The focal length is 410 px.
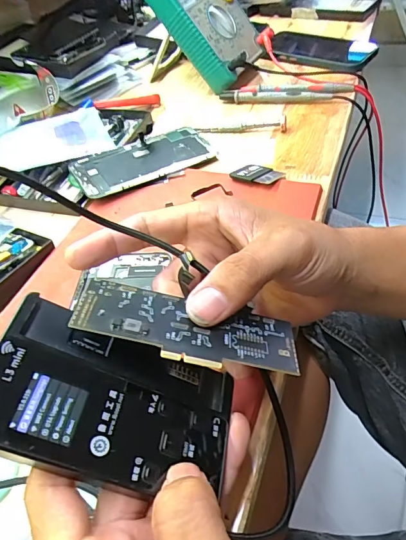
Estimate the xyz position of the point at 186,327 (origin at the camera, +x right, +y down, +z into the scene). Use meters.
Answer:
(-0.007, 0.026, 0.182)

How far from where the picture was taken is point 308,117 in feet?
1.48

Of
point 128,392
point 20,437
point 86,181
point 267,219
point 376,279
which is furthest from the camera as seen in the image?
point 86,181

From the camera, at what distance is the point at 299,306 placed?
0.25 metres

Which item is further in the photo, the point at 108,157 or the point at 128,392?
the point at 108,157

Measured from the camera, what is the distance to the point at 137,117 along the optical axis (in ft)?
1.62

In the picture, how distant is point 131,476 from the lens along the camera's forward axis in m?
0.16

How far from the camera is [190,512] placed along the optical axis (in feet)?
0.42

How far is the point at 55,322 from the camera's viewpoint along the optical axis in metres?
0.18

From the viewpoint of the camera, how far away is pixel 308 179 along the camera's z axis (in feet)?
1.23

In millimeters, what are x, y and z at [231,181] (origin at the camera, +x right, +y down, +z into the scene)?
(26, -80, 369)

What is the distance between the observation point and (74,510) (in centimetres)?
14.7

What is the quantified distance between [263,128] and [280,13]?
41.3 cm

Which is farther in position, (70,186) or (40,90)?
(40,90)

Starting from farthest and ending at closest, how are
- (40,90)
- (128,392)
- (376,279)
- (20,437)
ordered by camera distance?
(40,90) → (376,279) → (128,392) → (20,437)

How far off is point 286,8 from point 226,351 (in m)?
0.73

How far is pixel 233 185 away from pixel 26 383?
25.6cm

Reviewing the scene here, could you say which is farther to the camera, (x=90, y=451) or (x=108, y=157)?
(x=108, y=157)

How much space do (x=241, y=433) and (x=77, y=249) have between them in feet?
0.40

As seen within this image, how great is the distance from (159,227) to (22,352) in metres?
0.10

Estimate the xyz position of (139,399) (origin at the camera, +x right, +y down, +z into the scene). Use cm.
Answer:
(-2.7, 5.6, 17.6)

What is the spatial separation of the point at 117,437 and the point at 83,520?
1.17 inches

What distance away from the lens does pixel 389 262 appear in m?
0.25
